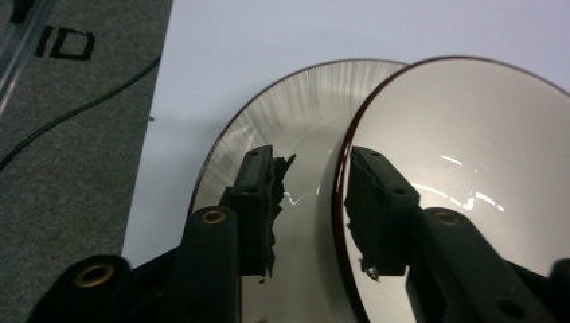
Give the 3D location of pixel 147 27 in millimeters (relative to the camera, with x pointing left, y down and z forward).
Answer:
(454, -441, 953)

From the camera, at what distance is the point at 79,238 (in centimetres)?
68.4

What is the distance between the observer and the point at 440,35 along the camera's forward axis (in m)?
0.214

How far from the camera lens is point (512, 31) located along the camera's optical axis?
0.760 feet

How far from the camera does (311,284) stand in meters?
0.127

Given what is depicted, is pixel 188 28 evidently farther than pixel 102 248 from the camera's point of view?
No

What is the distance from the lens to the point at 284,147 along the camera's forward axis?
0.468 ft

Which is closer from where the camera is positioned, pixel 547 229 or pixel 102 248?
pixel 547 229

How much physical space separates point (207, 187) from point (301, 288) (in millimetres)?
60

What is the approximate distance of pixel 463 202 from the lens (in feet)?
0.515

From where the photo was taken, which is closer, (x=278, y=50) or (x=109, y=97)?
(x=278, y=50)

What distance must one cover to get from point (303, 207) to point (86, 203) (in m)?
0.764

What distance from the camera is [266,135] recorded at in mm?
136

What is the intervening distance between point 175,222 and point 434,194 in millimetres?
132

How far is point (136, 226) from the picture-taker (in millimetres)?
127

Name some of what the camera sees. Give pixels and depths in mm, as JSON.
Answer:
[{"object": "grey mat", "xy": [67, 135], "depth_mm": 770}]

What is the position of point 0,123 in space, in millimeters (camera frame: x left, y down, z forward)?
(742, -101, 757)

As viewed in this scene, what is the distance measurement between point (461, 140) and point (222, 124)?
12.6cm
